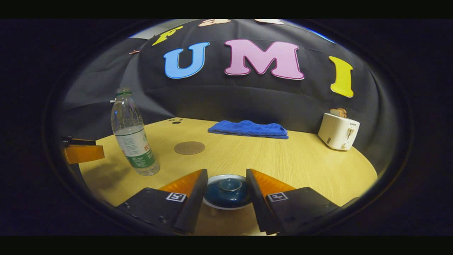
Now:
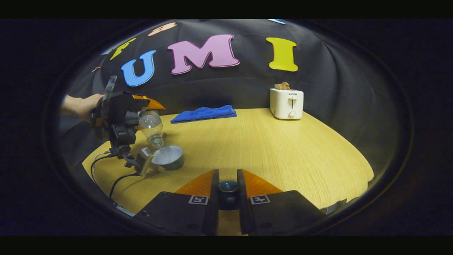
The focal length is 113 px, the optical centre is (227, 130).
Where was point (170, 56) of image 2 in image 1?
[227, 53]
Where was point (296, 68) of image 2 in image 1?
[351, 95]
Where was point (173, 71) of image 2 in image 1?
[227, 71]
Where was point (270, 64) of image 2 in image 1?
[332, 86]
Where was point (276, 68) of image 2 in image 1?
[335, 92]
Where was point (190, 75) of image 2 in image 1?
[245, 79]
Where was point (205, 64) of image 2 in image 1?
[266, 70]
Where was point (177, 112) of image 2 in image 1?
[215, 120]
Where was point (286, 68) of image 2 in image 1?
[344, 93]
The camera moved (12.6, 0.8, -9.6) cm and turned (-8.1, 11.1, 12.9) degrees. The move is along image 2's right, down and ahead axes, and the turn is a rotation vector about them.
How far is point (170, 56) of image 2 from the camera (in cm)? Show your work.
Same point in image 1: (227, 53)
Lens distortion: too large to triangulate
Depth by eye ~ 44.3 cm
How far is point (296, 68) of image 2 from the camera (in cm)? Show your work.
Same point in image 1: (351, 95)
Lens distortion: too large to triangulate
Depth by eye ~ 46.1 cm
